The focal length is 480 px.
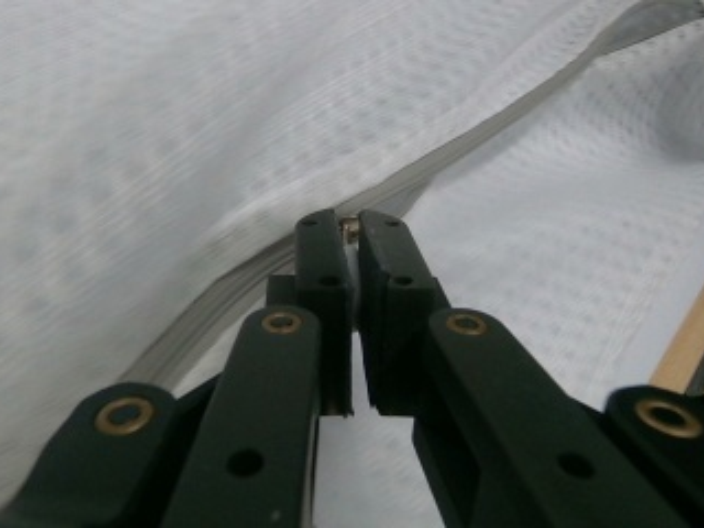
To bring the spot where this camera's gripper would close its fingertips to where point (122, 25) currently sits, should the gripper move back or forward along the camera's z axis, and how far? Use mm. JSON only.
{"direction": "forward", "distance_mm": 23}

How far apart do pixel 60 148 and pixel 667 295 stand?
215 mm

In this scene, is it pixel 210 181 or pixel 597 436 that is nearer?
pixel 597 436

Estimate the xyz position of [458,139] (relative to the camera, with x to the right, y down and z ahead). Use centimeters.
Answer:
(3.5, -4.2, 16.3)

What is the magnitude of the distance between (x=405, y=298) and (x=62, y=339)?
0.221 ft

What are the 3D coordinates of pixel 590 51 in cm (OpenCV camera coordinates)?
(9.9, -8.9, 20.7)

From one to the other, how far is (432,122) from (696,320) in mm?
141

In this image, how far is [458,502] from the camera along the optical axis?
0.225ft

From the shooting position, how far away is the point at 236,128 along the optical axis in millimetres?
119

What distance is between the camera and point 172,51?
0.119 metres

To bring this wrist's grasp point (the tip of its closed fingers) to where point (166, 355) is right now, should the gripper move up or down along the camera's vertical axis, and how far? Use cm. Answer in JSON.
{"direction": "down", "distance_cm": 2.4}

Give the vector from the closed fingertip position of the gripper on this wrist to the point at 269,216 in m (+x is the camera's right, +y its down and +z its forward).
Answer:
(-0.016, -0.007, 0.004)

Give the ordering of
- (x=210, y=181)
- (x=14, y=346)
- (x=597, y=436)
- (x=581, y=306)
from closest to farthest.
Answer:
1. (x=597, y=436)
2. (x=14, y=346)
3. (x=210, y=181)
4. (x=581, y=306)

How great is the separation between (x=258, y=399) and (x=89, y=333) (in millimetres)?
52

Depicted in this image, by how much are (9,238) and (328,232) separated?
6.3 centimetres

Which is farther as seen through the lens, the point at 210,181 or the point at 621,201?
the point at 621,201

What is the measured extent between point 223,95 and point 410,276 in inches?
2.81

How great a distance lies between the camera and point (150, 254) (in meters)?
0.100

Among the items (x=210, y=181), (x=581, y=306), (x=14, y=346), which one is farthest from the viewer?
(x=581, y=306)

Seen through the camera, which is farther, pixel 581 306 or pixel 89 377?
pixel 581 306

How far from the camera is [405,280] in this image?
84mm

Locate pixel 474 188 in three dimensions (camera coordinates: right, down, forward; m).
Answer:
(0.041, -0.026, 0.164)

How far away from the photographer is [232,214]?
0.109 meters

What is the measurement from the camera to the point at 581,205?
0.183 m

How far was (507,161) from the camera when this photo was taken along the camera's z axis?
0.575ft

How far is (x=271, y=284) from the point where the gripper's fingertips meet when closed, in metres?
0.021

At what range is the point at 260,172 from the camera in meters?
0.118
